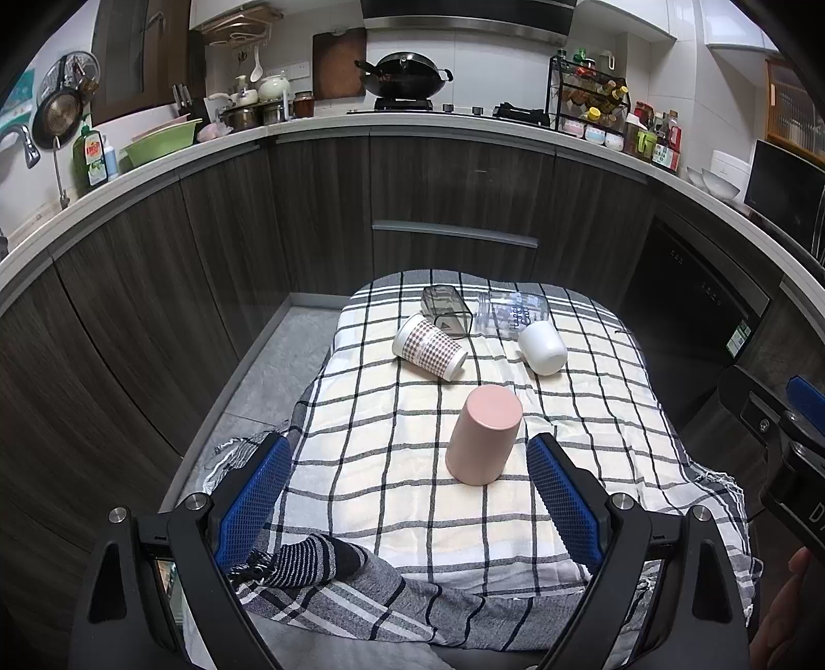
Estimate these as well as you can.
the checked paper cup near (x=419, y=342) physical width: 0.06 meters
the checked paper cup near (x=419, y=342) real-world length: 0.10 meters
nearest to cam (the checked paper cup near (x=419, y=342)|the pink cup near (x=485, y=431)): the pink cup
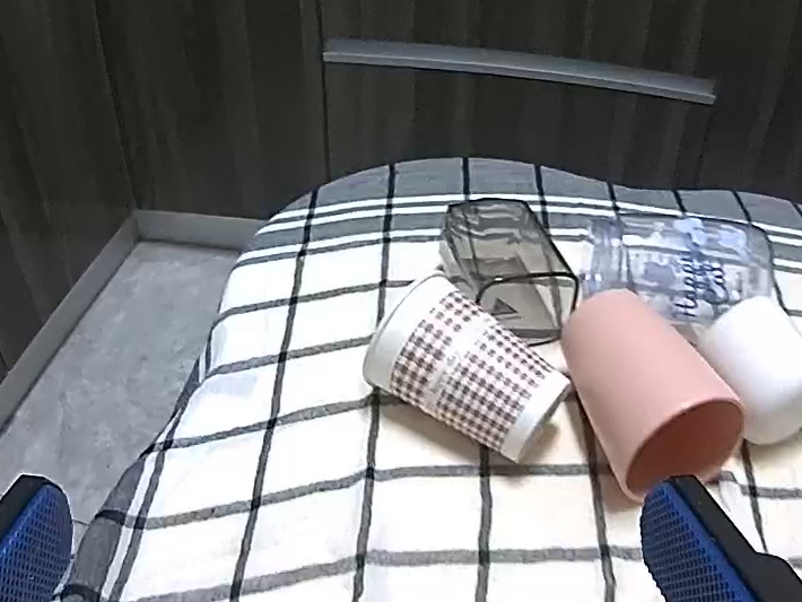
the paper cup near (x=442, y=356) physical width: 0.06 meters
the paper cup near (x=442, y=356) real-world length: 0.10 meters
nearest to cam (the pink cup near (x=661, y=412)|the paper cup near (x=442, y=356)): the pink cup
